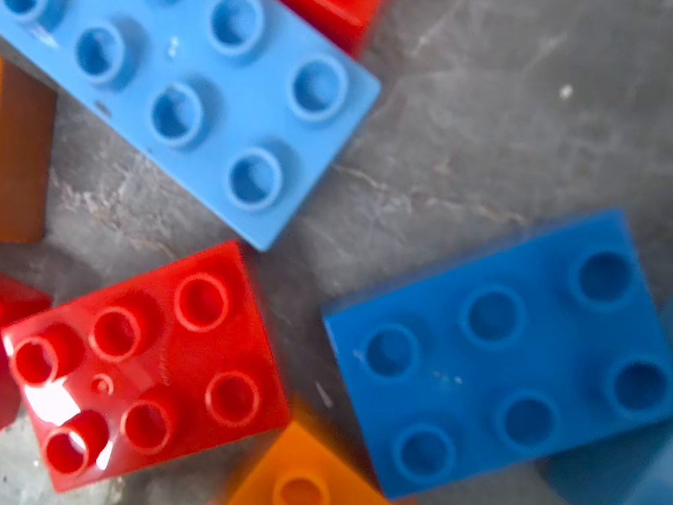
**Are the camera and the surface at <269, 3> separated by more than 13 centimeters? Yes or no?**
no

**Can you tell me which is farther away, the surface at <263, 154> or the surface at <476, 82>?**
surface at <476, 82>

**How much farther than the surface at <70, 0> is the surface at <281, 289> from the camera in centimeters? No need to be exact. Just the number.**
2

**Estimate the camera's range to the surface at <220, 288>. Use centimeters. No need to be exact. Just the number.**
7

**How far away from the viewer does the surface at <233, 304> sit in centimeters? No need to be exact. Just the number.**
7

